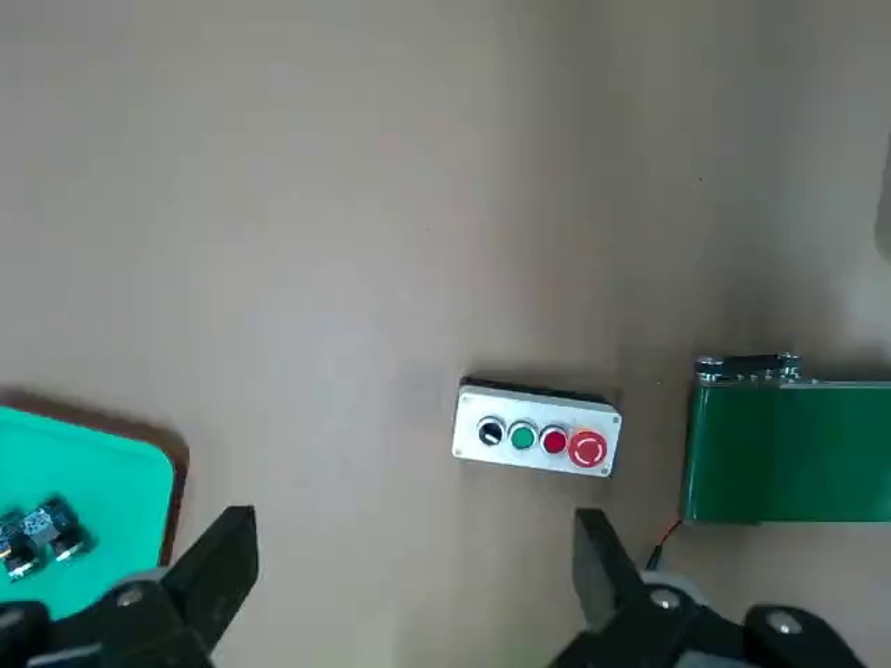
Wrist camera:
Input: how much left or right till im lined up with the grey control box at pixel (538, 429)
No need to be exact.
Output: right: 0.09 m
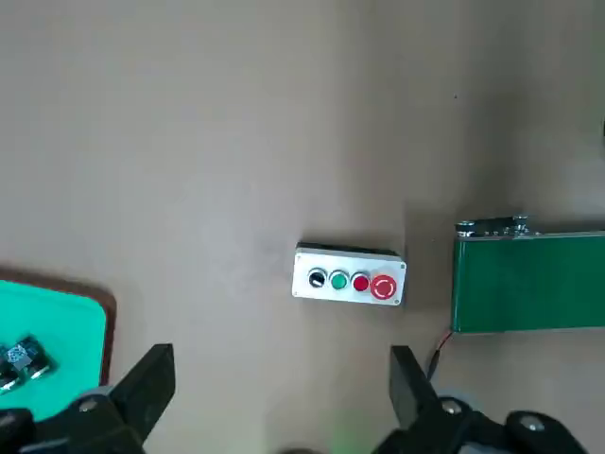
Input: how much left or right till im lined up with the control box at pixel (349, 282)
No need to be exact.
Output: right: 0.07 m
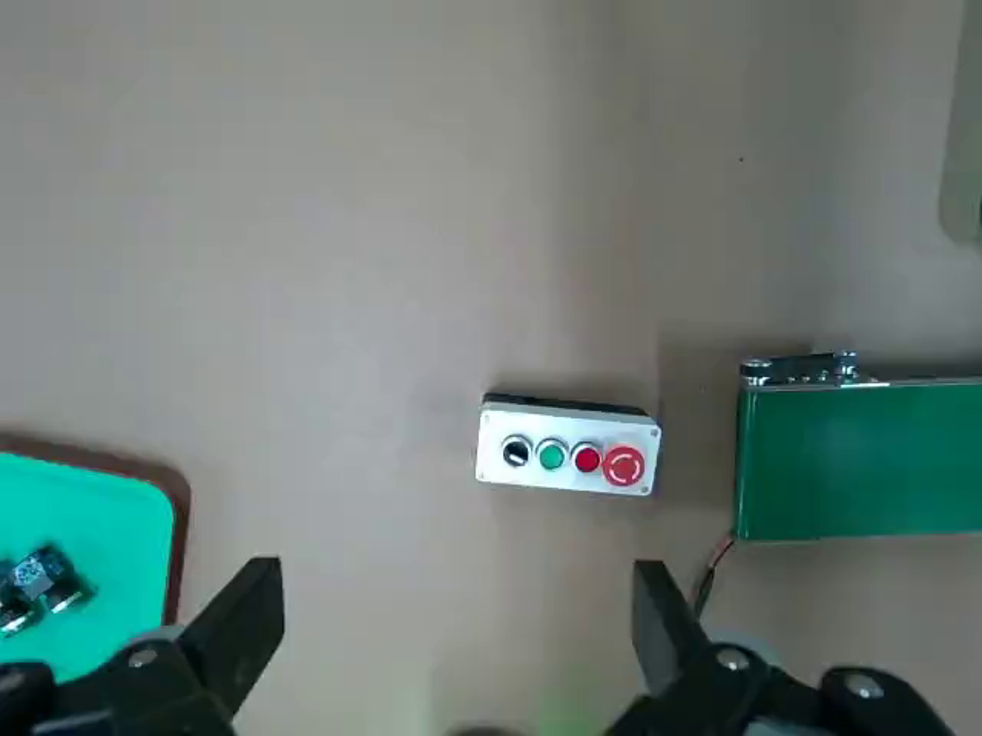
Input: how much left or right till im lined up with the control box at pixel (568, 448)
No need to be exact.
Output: right: 0.07 m
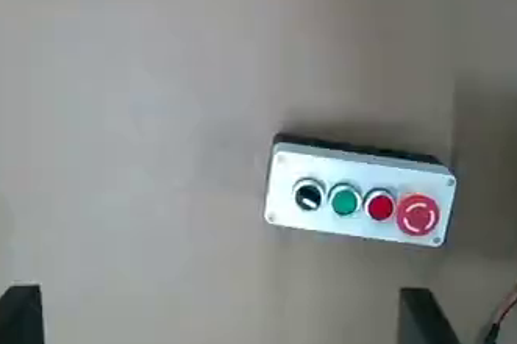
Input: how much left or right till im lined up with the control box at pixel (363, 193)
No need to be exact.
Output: right: 0.10 m
